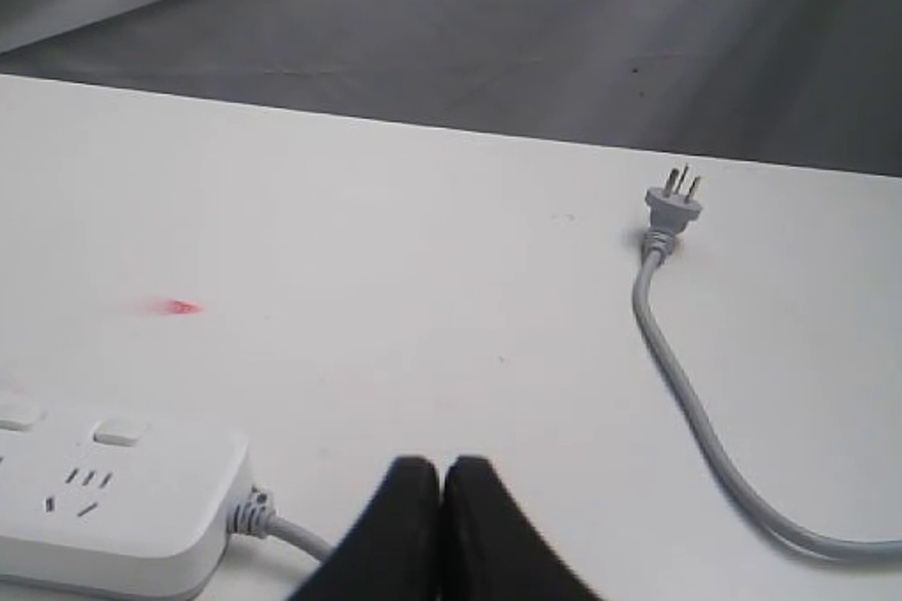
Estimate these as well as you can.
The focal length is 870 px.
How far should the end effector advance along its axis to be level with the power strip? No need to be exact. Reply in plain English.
Around 0.16 m to go.
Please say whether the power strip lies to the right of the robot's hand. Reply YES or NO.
NO.
